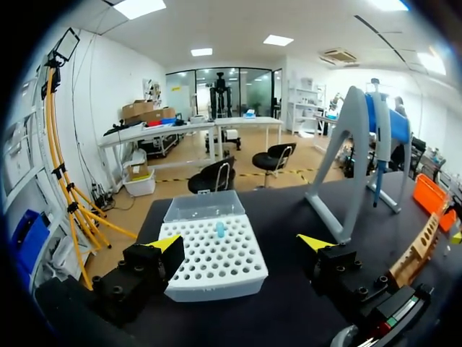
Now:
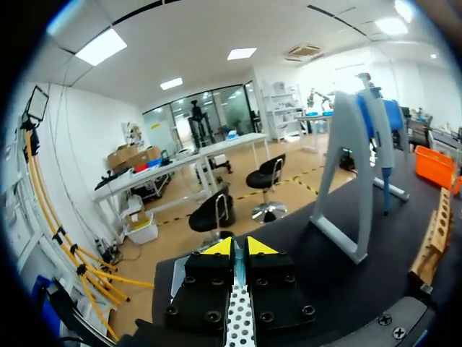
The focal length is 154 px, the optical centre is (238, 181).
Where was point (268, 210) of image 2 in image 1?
hidden
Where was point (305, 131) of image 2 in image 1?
[321, 131]
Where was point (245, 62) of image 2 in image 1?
[279, 50]
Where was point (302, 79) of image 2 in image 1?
[332, 82]
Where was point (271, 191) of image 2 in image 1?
[273, 177]
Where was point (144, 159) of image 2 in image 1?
[158, 116]
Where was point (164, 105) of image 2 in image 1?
[189, 71]
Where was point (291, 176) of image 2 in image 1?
[296, 169]
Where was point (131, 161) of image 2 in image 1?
[144, 116]
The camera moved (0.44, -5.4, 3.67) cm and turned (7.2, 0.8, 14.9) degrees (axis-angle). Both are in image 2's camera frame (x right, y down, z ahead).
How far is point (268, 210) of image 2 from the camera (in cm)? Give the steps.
Same point in image 1: hidden, so can't triangulate
Depth ≈ 159.6 cm
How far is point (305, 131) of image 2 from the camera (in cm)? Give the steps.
Same point in image 1: (321, 131)
Lens distortion: too large to triangulate
Depth ≈ 451.9 cm
